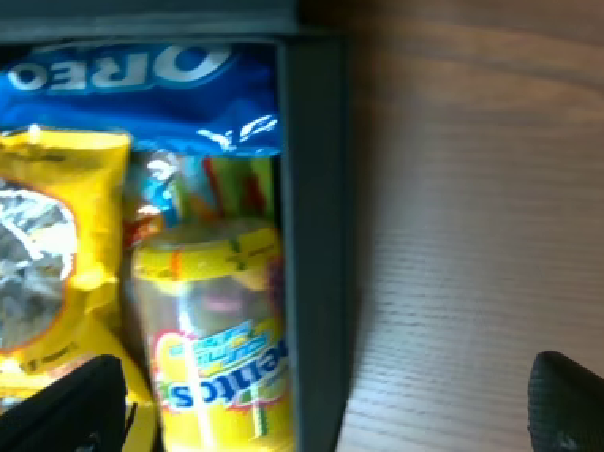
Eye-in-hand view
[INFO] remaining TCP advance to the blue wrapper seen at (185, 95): 10.9 centimetres
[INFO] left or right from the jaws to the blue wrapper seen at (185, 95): left
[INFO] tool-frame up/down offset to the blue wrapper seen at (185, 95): up by 3.1 centimetres
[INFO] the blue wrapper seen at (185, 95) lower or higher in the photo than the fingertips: higher
